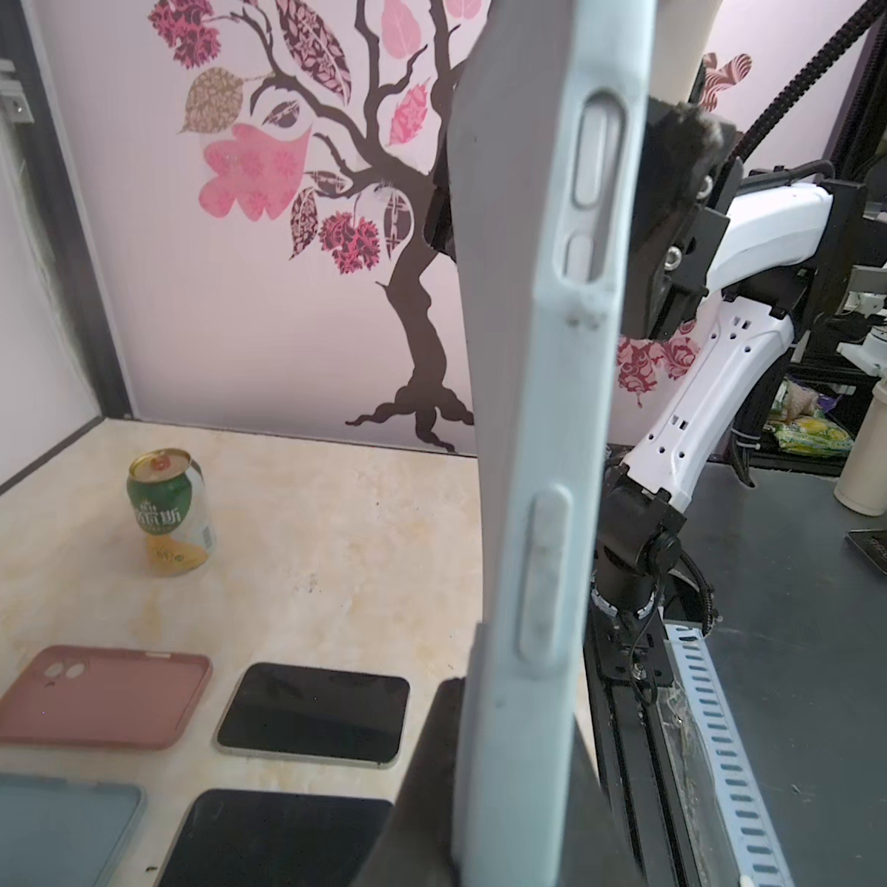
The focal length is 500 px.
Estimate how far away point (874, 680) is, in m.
0.509
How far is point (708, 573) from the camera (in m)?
0.613
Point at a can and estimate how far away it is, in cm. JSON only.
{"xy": [169, 512], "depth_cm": 49.8}
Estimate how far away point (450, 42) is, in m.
0.609
